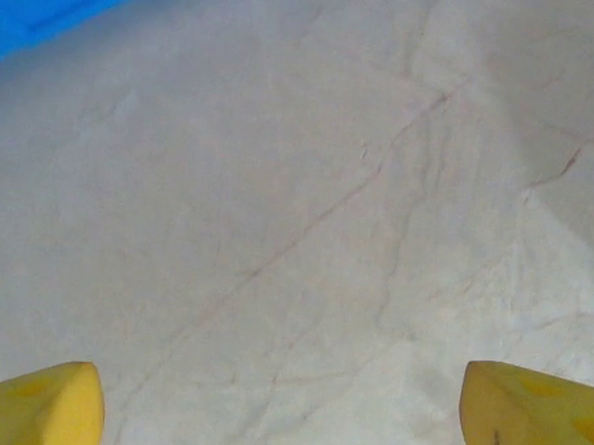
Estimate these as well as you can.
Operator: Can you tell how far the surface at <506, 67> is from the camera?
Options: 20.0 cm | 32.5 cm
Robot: 20.0 cm
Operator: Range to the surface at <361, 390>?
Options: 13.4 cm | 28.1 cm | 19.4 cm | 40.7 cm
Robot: 19.4 cm
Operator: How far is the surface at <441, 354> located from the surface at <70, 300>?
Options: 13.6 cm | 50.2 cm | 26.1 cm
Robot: 13.6 cm
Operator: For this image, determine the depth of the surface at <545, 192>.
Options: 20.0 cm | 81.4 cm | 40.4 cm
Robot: 20.0 cm
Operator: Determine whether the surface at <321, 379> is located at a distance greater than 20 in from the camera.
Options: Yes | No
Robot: No
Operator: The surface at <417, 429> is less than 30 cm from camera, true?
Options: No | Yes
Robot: Yes
